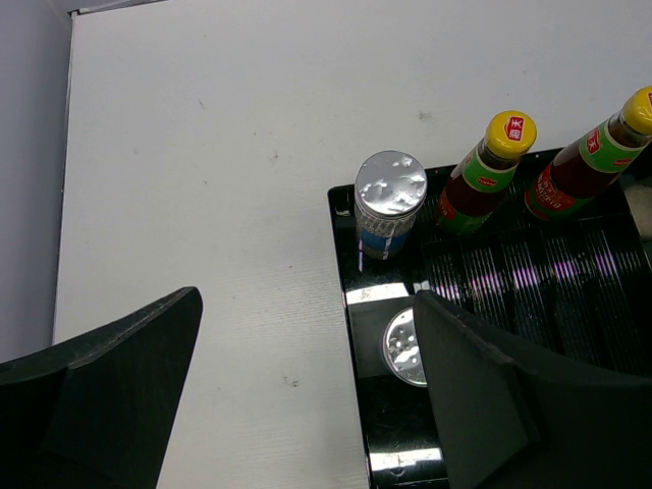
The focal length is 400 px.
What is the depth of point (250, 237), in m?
0.480
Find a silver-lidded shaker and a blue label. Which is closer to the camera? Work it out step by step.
Silver-lidded shaker: at (390, 180), depth: about 32.1 cm
Blue label: at (381, 243), depth: about 39.2 cm
Compare the depths: 32.1 < 39.2
Closer: silver-lidded shaker
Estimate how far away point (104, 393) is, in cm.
8.5
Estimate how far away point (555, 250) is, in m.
0.434
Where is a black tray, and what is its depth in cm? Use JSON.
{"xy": [566, 284], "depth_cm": 42.4}
